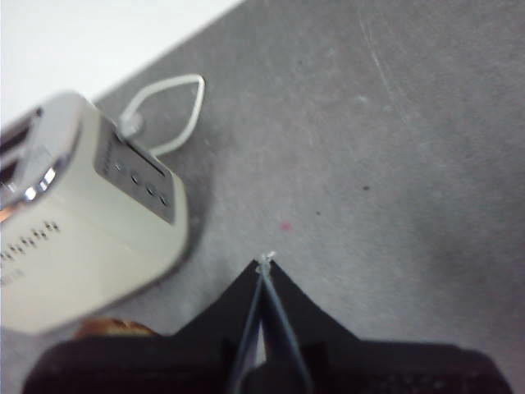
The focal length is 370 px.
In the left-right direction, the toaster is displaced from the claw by 14.9 cm to the left.
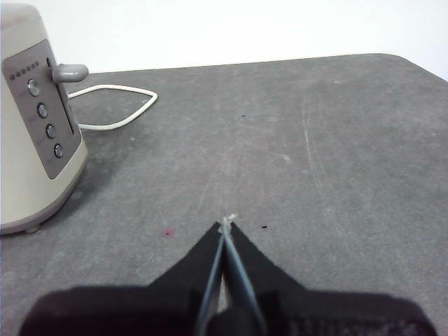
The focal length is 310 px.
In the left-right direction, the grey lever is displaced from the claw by 15.2 cm to the left.
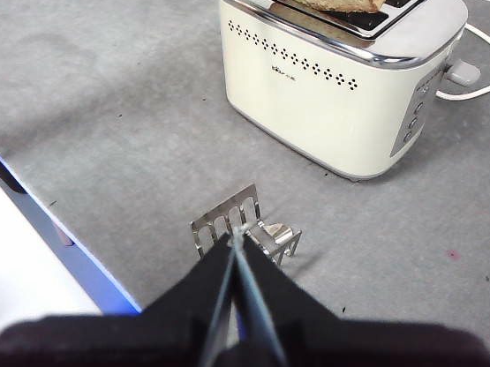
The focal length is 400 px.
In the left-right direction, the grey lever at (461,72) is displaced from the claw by 21.6 cm to the right.
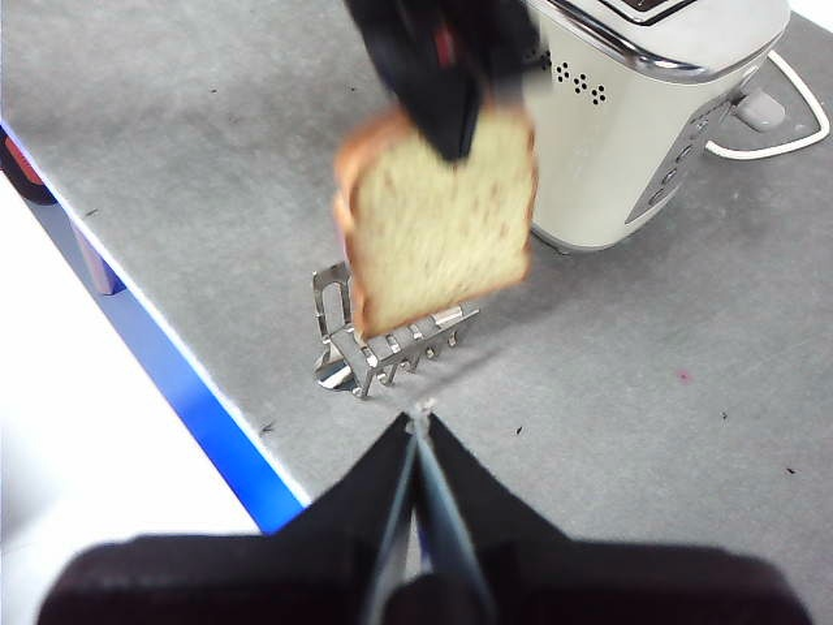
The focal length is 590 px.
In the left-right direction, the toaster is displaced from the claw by 12.2 cm to the right.
